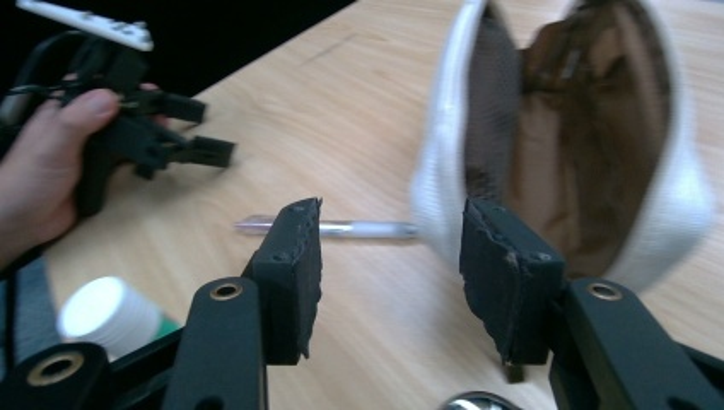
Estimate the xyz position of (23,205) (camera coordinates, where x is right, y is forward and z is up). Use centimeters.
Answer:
(-25.1, 27.3, -0.1)

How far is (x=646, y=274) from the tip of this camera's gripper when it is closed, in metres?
0.100

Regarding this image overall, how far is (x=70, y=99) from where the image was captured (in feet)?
0.882

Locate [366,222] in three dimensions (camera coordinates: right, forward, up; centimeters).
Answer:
(0.3, 25.6, -1.3)

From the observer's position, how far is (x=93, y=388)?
52 mm

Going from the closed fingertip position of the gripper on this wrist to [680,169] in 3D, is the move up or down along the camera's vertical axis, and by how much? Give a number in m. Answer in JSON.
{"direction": "up", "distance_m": 0.019}

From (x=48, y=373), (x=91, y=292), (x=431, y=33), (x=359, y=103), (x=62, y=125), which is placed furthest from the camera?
(x=431, y=33)

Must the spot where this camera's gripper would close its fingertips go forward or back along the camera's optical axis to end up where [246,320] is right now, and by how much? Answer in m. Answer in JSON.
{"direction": "back", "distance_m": 0.051}

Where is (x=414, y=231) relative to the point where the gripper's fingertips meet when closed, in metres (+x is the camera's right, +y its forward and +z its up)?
(0.026, 0.135, -0.011)

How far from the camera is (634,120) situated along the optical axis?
6.49 inches

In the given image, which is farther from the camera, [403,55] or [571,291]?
[403,55]

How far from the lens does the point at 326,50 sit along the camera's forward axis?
0.450m

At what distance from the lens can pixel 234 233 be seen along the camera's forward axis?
288 mm

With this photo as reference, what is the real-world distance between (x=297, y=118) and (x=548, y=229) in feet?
0.823

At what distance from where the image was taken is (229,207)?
307mm

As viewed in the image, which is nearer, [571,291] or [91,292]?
[571,291]

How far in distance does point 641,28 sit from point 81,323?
27.4cm

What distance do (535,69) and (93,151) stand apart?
0.350m

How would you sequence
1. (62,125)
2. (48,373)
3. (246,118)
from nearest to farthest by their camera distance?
(48,373)
(62,125)
(246,118)

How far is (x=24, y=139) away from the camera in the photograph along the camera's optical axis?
0.276 metres

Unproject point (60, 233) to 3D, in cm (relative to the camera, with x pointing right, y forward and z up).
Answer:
(-26.1, 32.0, -2.5)

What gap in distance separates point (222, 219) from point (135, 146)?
84mm

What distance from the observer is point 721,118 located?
10.19 inches

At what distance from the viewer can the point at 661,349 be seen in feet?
0.179

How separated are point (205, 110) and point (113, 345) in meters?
0.302

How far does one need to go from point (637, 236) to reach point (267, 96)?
37.0 cm

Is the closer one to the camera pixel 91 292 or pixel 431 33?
pixel 91 292
